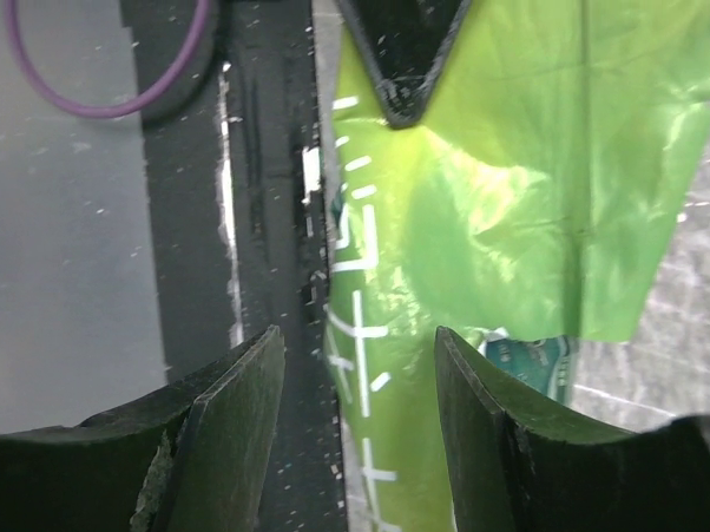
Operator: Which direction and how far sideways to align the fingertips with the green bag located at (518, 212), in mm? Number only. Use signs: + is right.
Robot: +58
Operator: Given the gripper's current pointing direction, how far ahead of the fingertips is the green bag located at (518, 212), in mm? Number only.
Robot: 46
